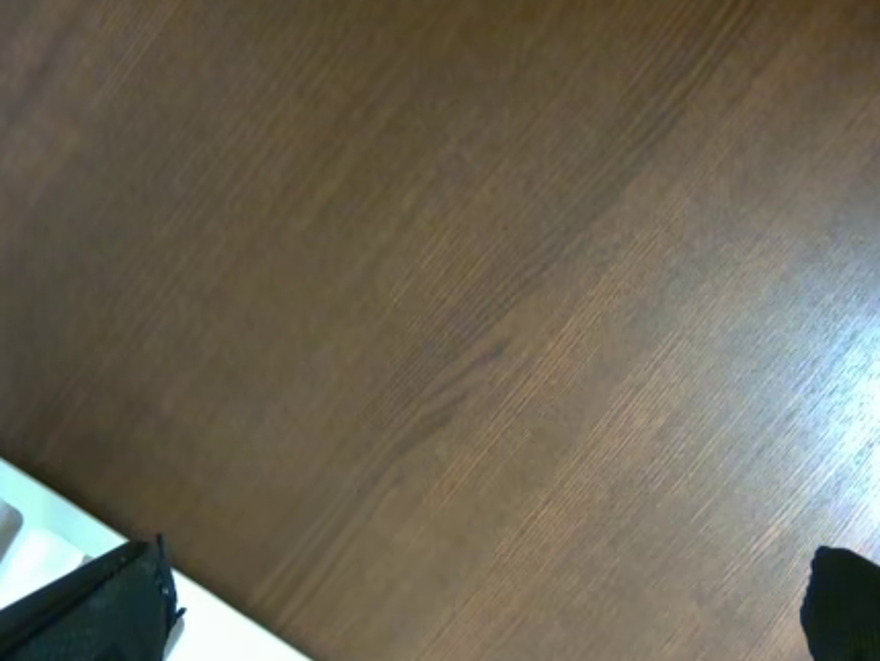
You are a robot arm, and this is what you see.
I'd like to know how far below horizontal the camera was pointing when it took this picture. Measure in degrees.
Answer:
84
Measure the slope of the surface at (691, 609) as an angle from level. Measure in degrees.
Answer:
0
